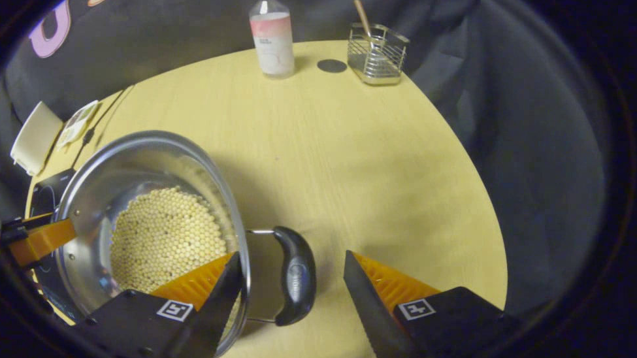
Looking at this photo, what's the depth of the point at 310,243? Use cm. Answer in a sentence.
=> The depth of the point at 310,243 is 19.4 cm.
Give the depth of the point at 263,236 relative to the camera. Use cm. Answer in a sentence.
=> The camera is separated from the point at 263,236 by 19.6 cm.
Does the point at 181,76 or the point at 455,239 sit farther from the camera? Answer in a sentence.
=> Between the point at 181,76 and the point at 455,239, the object deeper in the scene is the point at 181,76.
